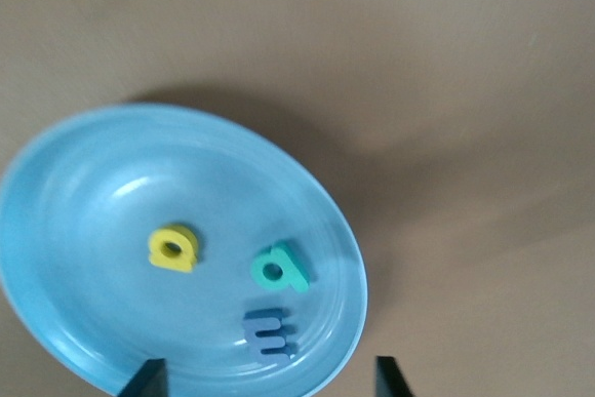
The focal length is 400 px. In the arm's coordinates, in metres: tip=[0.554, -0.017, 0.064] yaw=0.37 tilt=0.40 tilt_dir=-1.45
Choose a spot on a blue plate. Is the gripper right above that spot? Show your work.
Blue plate: at (113, 173)
Where the gripper would land: (289, 283)
Error right in the picture ~ -0.089 m
Error up in the picture ~ 0.060 m
Picture right, in the arm's axes = (cos(yaw), sin(yaw)) = (cos(0.37), sin(0.37)) = (0.932, 0.362)
Picture up, in the arm's axes = (-sin(yaw), cos(yaw)) = (-0.362, 0.932)
Move = error right * picture right + error up * picture up = -0.089 * (0.932, 0.362) + 0.060 * (-0.362, 0.932) = (-0.105, 0.024) m
New position = tip + move = (0.554, -0.017) + (-0.105, 0.024) = (0.449, 0.007) m
Distance to move = sqrt((-0.105)**2 + 0.024**2) = 0.108 m
Lined up (within 0.02 m)? 0.108 >= 0.02, so no
